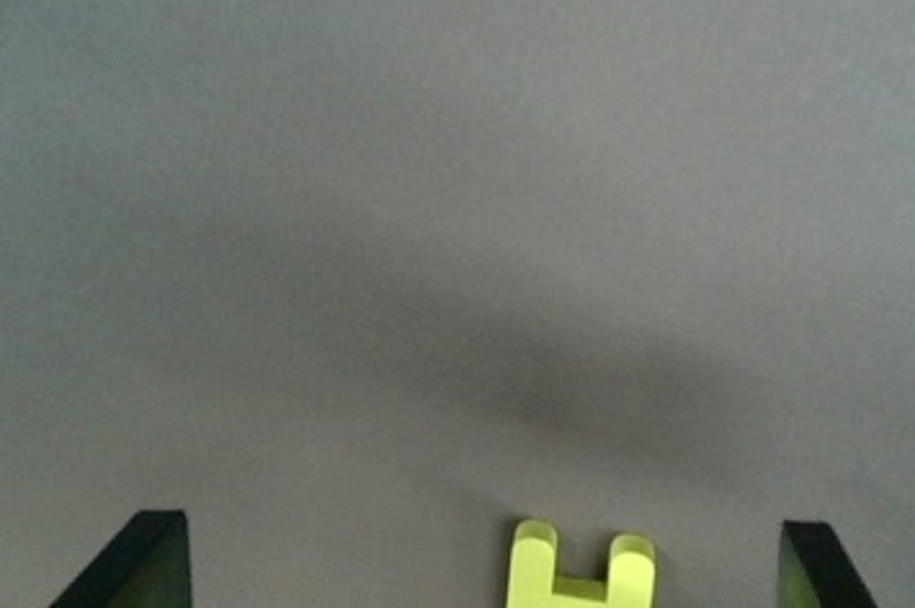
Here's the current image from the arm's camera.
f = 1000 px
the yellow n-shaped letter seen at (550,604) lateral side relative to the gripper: right
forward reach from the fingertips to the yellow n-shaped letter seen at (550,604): 1.3 in
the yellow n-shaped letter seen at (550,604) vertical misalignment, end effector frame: 0.9 in down
